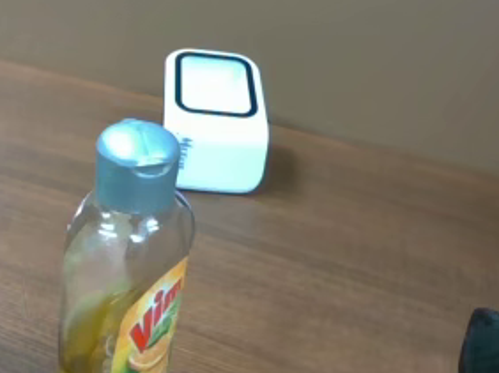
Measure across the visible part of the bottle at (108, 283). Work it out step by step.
Physical span ≈ 4.6 cm
Opposite edges: (64, 277), (181, 295)
Apparent span = √((181 − 64)² + (295 − 277)²) = 118 px
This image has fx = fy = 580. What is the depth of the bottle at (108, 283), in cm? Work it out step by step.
Distance from the camera = focal length × physical span / apparent span = 580 × 4.6 / 118 = 22.6 cm
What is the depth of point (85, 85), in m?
0.669
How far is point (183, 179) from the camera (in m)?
0.488
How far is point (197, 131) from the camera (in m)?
0.475
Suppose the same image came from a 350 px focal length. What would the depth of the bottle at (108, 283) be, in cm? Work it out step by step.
Distance from the camera = focal length × physical span / apparent span = 350 × 4.6 / 118 = 13.6 cm
